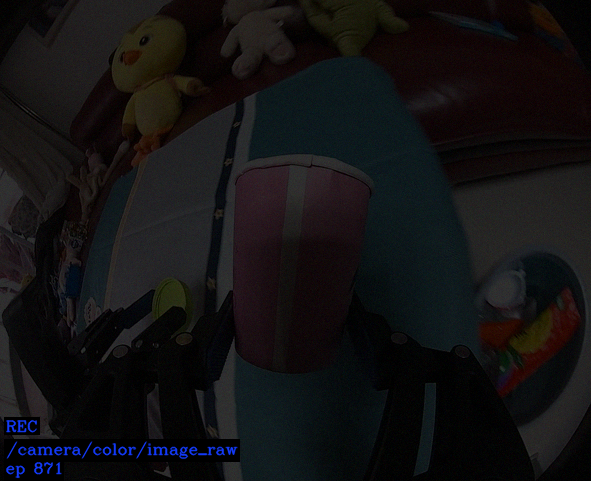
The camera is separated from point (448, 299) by 13.5 cm.
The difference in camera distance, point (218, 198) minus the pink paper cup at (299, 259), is 21.0 cm.
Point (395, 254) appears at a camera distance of 16.9 cm.
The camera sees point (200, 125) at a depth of 41.0 cm.
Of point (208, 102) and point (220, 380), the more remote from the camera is point (208, 102).
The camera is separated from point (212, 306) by 23.4 cm.
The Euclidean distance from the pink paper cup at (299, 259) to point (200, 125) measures 45.5 cm.
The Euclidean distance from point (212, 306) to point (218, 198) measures 14.1 cm.
